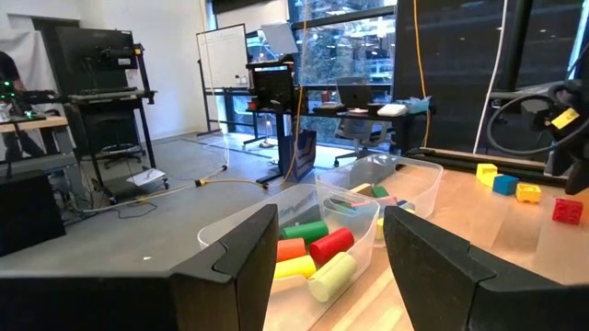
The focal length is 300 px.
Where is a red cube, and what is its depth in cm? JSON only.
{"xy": [567, 212], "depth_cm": 46.3}
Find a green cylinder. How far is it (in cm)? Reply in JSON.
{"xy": [311, 231], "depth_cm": 41.1}
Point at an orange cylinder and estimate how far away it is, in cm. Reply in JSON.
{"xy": [291, 246], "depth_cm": 37.8}
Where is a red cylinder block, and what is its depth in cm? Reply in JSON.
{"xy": [336, 243], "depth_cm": 38.7}
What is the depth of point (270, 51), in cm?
366.2
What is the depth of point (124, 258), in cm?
189.0
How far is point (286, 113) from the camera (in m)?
2.463
